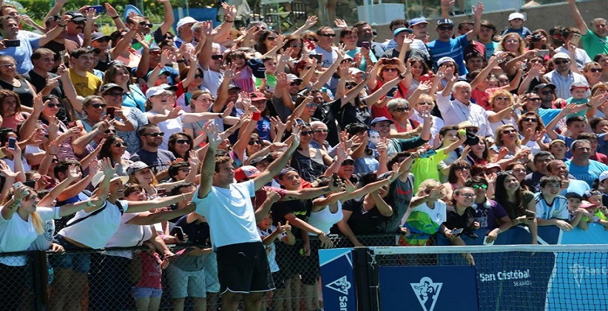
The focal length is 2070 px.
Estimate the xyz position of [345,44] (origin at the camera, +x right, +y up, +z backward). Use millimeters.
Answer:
(636, 1700, -31656)

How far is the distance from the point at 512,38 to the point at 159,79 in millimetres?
9556

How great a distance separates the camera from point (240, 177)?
68.4 feet

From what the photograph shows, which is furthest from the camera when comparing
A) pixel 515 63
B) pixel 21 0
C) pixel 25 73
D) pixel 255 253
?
pixel 21 0

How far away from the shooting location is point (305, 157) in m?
23.2

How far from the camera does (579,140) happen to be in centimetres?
2808

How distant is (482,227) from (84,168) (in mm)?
5140

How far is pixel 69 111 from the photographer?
22828 mm

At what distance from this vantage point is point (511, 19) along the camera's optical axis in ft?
122

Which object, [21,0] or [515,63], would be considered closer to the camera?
[515,63]

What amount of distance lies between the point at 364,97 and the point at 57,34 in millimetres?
4272

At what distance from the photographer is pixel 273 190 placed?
20.2 meters

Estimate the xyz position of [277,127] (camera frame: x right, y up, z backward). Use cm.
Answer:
(-30, 32, -2380)

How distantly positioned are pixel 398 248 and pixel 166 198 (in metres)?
2.43

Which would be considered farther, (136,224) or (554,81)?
(554,81)

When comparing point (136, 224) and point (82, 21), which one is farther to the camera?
point (82, 21)

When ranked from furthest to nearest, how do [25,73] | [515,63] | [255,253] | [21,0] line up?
[21,0] → [515,63] → [25,73] → [255,253]

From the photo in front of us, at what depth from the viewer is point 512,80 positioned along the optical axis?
32969 mm

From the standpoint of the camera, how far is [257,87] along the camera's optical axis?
90.5ft

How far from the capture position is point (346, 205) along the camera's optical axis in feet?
71.6

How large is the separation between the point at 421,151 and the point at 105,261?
18.1ft

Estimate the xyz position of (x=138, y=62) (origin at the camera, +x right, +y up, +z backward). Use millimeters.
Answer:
(-2184, 1228, -27359)

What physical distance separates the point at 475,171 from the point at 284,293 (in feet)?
15.4
